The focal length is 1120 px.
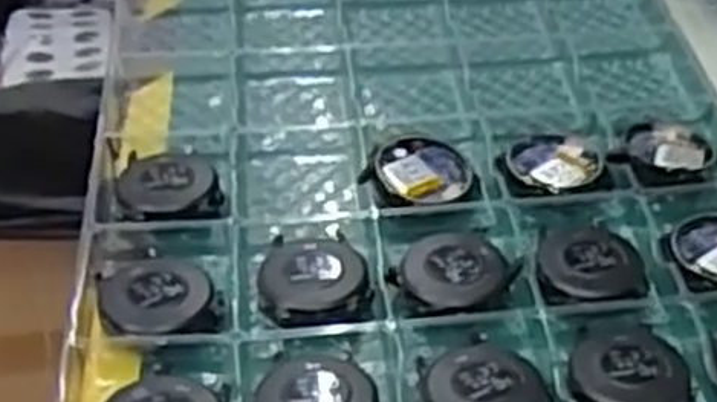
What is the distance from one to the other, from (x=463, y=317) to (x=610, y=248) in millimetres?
75

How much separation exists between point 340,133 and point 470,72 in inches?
3.61

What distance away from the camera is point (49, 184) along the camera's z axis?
0.859 m

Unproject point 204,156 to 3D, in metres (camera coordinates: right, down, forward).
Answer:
(-0.071, -0.020, 0.527)

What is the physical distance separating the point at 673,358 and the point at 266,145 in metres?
0.227

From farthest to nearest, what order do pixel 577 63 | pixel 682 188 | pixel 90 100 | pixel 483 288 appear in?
1. pixel 90 100
2. pixel 577 63
3. pixel 682 188
4. pixel 483 288

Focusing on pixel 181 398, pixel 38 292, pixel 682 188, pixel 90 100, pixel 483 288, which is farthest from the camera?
pixel 38 292

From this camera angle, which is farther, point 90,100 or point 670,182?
point 90,100

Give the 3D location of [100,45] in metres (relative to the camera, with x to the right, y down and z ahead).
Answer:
(-0.280, -0.169, 1.267)

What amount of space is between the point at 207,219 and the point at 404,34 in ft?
0.654

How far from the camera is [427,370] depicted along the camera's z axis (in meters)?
0.411

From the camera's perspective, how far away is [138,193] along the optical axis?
49.5cm

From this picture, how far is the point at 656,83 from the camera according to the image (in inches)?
23.58

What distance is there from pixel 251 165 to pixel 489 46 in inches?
6.50

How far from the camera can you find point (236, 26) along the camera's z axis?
0.637 m

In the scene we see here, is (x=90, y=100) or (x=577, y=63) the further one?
(x=90, y=100)

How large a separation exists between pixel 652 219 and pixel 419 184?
105 millimetres

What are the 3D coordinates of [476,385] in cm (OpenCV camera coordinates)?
(4.2, 6.7, 39.9)

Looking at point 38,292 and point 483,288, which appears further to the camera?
point 38,292

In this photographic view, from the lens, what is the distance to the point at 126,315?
17.06 inches

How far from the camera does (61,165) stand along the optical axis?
0.843 metres

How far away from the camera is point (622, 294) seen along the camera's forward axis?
0.440 m

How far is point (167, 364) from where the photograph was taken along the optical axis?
0.417m
